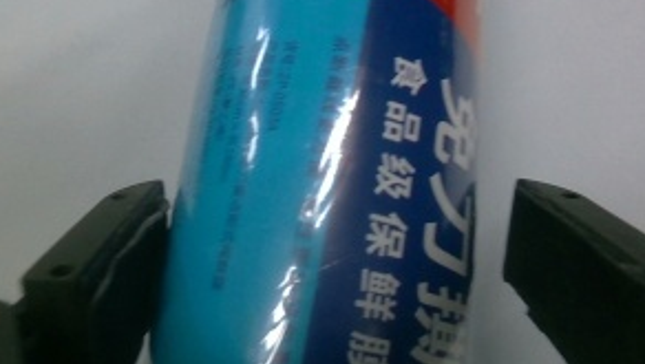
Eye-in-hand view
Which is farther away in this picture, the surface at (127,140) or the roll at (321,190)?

The surface at (127,140).

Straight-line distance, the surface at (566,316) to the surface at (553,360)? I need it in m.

0.045 metres.

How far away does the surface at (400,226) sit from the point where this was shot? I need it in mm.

75 millimetres.

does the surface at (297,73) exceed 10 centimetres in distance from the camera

No.

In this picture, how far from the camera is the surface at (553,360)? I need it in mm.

117 millimetres.

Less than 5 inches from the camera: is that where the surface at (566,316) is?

Yes.

